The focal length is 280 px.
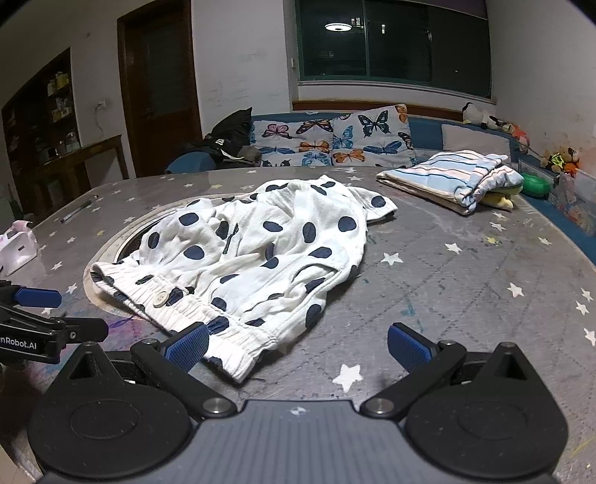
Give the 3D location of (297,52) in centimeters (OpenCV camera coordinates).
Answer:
(0.1, -192.4, 208.0)

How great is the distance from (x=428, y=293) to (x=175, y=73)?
2.62 metres

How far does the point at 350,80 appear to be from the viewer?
2191mm

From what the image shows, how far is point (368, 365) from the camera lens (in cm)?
17.7

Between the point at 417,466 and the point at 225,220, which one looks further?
the point at 225,220

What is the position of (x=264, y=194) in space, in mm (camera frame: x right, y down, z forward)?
(-39, -75, 319)

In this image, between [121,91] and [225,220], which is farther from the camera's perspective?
[121,91]

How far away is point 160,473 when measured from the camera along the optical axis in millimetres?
33

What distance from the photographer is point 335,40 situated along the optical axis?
2.01 metres

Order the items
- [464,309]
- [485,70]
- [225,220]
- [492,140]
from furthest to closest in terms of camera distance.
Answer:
[485,70]
[492,140]
[225,220]
[464,309]

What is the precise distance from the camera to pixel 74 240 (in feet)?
1.24

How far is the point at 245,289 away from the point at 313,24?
284.2 cm

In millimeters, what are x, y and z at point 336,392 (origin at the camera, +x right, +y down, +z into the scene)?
(24, 84, 161)

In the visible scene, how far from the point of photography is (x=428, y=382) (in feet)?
0.21

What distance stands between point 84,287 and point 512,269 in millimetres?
504

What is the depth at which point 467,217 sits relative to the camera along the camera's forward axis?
361 mm

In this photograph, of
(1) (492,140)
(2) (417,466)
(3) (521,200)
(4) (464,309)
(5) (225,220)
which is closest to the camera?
(2) (417,466)

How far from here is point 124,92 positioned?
1.89 meters

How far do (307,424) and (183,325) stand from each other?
177mm

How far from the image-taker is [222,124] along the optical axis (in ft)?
6.10

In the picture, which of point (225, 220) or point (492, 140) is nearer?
point (225, 220)

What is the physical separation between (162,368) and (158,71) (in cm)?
279.0

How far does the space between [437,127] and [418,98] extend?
64.9cm
